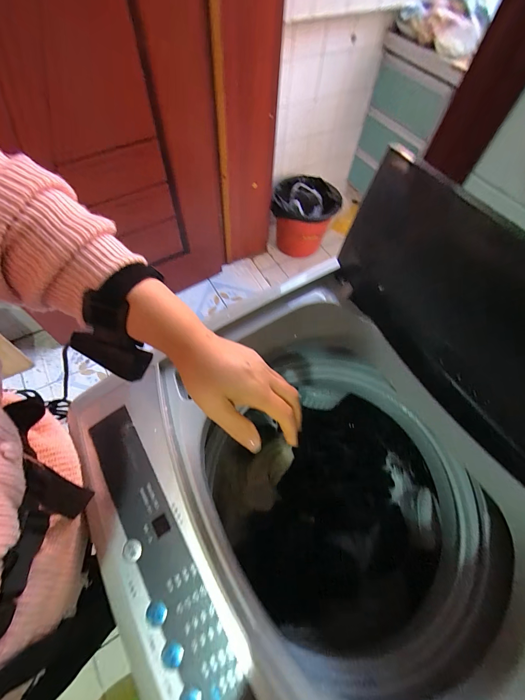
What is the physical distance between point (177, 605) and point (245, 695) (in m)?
0.084

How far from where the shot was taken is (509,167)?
0.370 metres

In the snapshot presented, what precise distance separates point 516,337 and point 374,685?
42.5 cm

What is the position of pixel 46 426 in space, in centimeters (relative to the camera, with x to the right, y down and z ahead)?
(-23.4, 8.3, 33.0)

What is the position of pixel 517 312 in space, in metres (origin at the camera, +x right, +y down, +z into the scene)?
(0.245, -0.036, 0.292)

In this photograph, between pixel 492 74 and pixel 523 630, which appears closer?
pixel 523 630

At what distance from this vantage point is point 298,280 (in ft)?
1.389

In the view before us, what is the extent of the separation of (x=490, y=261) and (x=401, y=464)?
1.834ft

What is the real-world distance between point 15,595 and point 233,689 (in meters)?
0.188

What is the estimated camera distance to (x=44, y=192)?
0.232 meters

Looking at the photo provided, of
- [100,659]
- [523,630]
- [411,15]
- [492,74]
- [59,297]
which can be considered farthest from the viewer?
[411,15]

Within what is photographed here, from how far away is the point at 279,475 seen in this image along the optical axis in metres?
0.669

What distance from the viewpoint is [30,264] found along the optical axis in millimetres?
232

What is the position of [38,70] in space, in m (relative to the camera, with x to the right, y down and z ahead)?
(-0.615, -0.769, 0.836)

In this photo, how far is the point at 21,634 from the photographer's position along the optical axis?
238 mm

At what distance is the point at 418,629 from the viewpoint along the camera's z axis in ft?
1.346

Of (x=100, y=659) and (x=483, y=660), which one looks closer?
(x=483, y=660)

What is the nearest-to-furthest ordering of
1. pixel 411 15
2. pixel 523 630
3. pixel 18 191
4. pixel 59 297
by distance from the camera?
pixel 18 191 < pixel 59 297 < pixel 523 630 < pixel 411 15

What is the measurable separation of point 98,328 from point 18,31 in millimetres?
1022

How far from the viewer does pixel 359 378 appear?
0.546m

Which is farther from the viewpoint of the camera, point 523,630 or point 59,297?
point 523,630

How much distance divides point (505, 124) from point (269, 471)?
678 mm

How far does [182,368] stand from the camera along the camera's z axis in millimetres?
267
